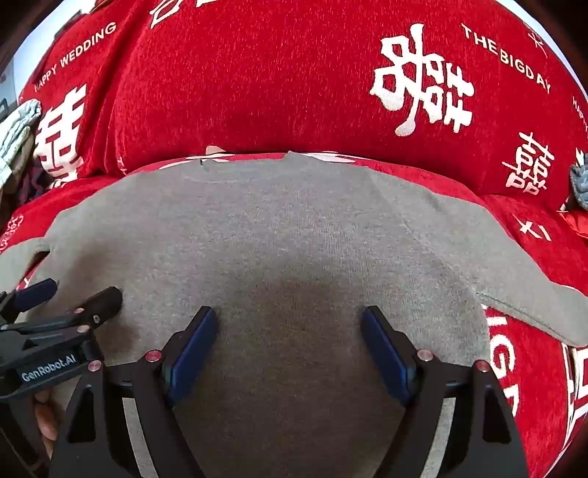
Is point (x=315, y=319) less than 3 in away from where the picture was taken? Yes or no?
no

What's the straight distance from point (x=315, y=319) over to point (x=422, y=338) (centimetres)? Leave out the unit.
6.2

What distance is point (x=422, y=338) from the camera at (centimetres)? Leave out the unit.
10.2

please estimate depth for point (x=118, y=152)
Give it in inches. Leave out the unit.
13.9

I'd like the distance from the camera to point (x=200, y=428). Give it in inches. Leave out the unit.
3.0

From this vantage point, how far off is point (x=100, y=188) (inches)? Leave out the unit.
14.3

